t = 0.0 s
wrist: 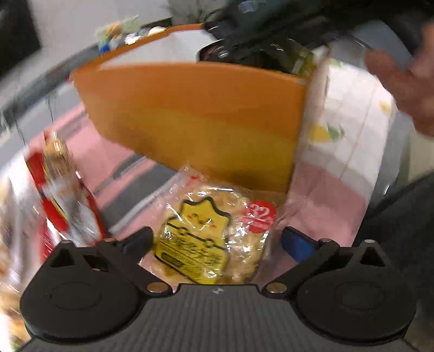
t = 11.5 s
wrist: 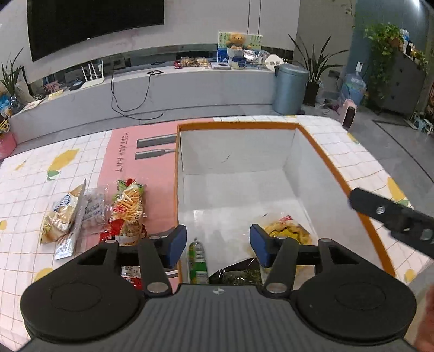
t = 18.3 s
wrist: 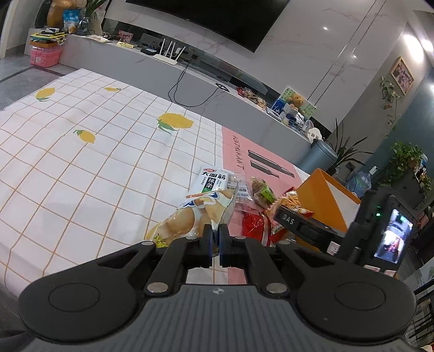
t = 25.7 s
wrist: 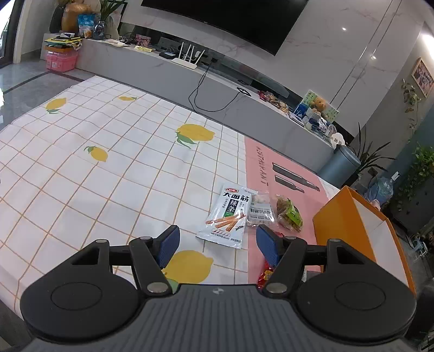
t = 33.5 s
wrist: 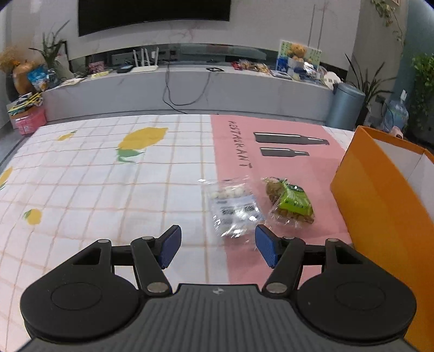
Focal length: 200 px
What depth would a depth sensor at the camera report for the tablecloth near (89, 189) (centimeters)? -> 25.2 centimeters
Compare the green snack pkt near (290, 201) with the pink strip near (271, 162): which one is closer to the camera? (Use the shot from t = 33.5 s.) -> the green snack pkt
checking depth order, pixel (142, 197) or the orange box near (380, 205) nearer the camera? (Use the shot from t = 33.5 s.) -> the orange box near (380, 205)
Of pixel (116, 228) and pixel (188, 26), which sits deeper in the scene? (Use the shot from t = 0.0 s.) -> pixel (188, 26)
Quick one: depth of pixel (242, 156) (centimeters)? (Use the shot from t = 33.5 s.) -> 33.2 centimeters
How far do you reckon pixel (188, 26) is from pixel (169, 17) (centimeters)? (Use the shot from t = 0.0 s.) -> 172.0 centimeters
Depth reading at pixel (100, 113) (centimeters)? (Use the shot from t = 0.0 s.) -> 19.9 centimeters
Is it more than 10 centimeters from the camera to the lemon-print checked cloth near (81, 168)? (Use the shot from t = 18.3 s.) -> yes
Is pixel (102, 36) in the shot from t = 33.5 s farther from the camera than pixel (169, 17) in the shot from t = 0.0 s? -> no
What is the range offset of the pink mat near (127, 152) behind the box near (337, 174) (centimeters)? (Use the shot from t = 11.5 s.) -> 19.0 centimeters
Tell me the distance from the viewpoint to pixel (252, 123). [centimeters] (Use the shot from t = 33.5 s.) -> 42.2 centimeters
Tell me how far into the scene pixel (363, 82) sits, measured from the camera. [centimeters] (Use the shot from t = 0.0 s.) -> 28.3 centimeters
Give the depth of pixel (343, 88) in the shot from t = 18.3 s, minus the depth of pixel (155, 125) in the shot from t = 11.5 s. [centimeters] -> 103.8 centimeters
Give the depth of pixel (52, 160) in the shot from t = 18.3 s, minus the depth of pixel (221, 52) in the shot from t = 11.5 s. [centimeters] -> -119.0 centimeters
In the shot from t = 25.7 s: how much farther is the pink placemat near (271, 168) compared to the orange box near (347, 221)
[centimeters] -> 18.8 centimeters
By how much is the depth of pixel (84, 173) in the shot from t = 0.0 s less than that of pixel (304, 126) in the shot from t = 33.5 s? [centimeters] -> 24.8 centimeters
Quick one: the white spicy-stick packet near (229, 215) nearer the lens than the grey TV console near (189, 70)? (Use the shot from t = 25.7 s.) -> yes
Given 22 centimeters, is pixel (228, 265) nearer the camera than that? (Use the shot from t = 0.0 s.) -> yes
